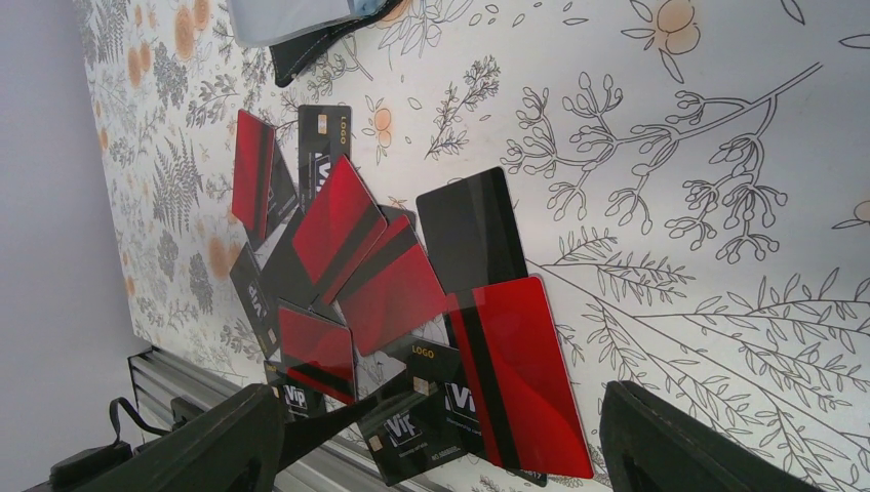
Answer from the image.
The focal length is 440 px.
Suppose a depth-based mist overlay is applied to the picture. Which of the red card seen at (391, 296) or the black VIP card seen at (258, 302) would be hidden more by the mist?
the black VIP card
Cropping away the half of the image without the black VIP card seen at (258, 302), which half would be kept, right or left?
left
Suppose the red card seen at (391, 296) and the black VIP card seen at (258, 302) swapped positions. From the camera's view, which side of the red card seen at (391, 296) would the black VIP card seen at (258, 302) sit on, right or left?
right
